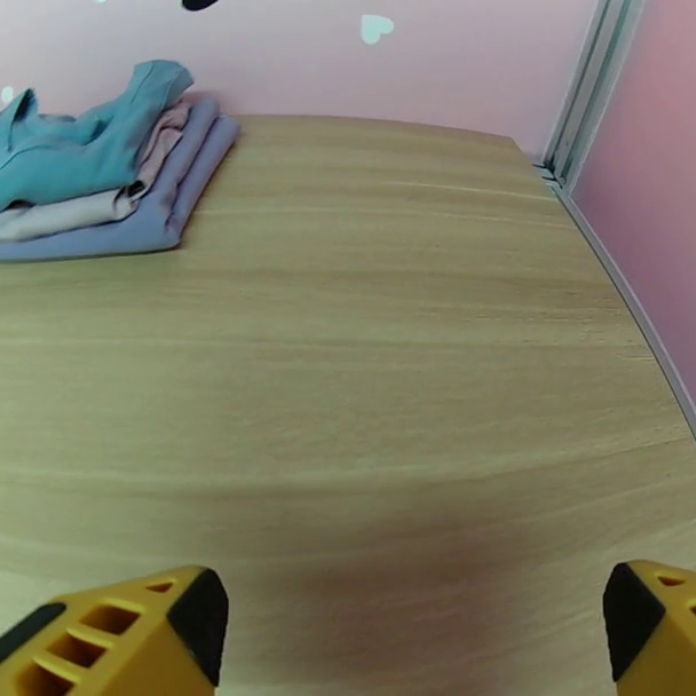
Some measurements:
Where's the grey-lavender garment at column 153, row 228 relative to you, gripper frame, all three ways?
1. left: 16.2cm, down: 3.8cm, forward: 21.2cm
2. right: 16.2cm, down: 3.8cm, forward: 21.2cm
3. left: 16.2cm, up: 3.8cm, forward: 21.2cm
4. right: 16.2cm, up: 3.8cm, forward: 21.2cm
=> 3.
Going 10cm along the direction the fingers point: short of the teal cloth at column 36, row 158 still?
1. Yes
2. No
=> 1.
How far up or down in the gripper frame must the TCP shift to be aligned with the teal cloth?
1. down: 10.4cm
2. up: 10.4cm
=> 2.
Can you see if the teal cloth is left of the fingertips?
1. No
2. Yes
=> 2.
